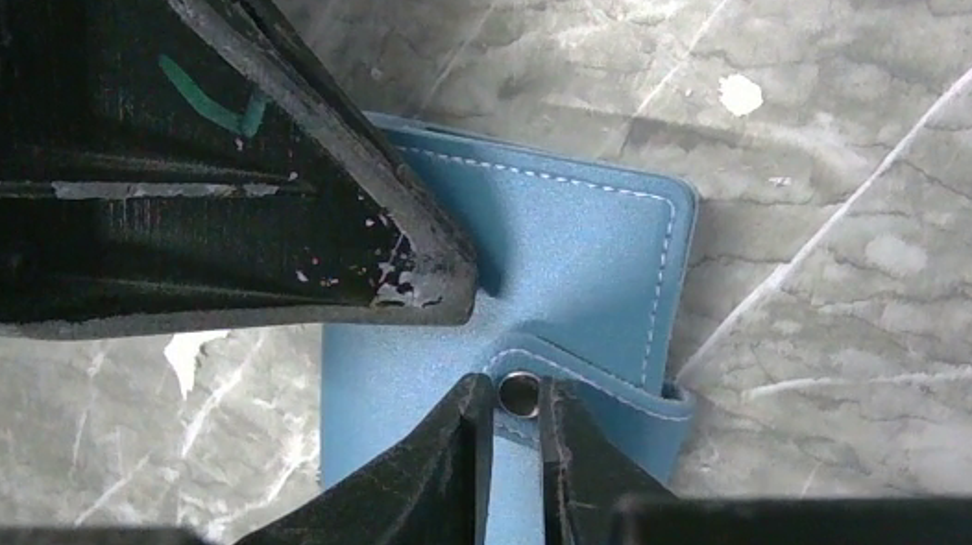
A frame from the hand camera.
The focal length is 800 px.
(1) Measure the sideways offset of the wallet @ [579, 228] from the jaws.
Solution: 1.2 cm to the right
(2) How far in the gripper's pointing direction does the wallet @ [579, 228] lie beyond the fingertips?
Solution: 2.2 cm
